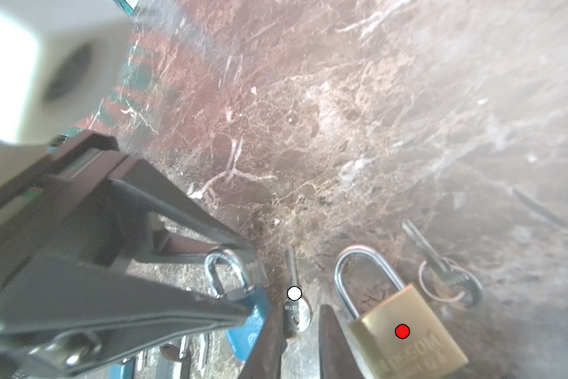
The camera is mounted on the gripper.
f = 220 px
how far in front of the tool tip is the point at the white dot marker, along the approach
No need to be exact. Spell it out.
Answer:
twenty-four millimetres
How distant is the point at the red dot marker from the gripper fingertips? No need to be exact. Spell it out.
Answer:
forty-three millimetres
